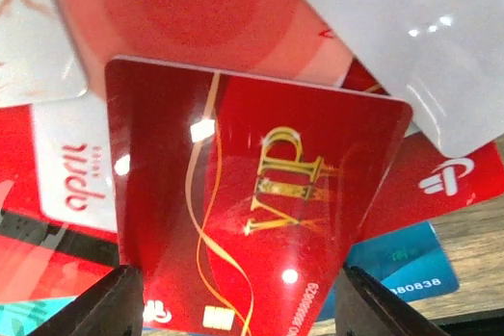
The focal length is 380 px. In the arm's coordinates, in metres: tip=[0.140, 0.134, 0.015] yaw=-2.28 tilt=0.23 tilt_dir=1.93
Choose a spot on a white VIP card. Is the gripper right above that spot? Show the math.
White VIP card: at (435, 4)
Where the gripper would land: (239, 286)
Error right in the picture: about 0.029 m
Error up in the picture: about 0.068 m
Picture right, in the arm's axes = (cos(yaw), sin(yaw)) = (cos(-2.28), sin(-2.28)) = (-0.651, -0.759)
Picture up, in the arm's axes = (-sin(yaw), cos(yaw)) = (0.759, -0.651)
Move = error right * picture right + error up * picture up = 0.029 * (-0.651, -0.759) + 0.068 * (0.759, -0.651) = (0.033, -0.066) m
Target = tip + move = (0.140, 0.134) + (0.033, -0.066) = (0.173, 0.068) m
Length of the move = sqrt(0.033^2 + (-0.066)^2) = 0.074 m
Lined up (within 0.02 m)? 0.074 >= 0.02, so no
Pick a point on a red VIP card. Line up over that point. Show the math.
Red VIP card: at (249, 177)
Where the gripper would land: (239, 286)
Error right in the picture: about 0.002 m
Error up in the picture: about 0.036 m
Picture right, in the arm's axes = (cos(yaw), sin(yaw)) = (cos(-2.28), sin(-2.28)) = (-0.651, -0.759)
Picture up, in the arm's axes = (-sin(yaw), cos(yaw)) = (0.759, -0.651)
Move = error right * picture right + error up * picture up = 0.002 * (-0.651, -0.759) + 0.036 * (0.759, -0.651) = (0.026, -0.025) m
Target = tip + move = (0.140, 0.134) + (0.026, -0.025) = (0.166, 0.109) m
Length of the move = sqrt(0.026^2 + (-0.025)^2) = 0.036 m
Lined up to begin with (within 0.02 m)? 0.036 >= 0.02, so no
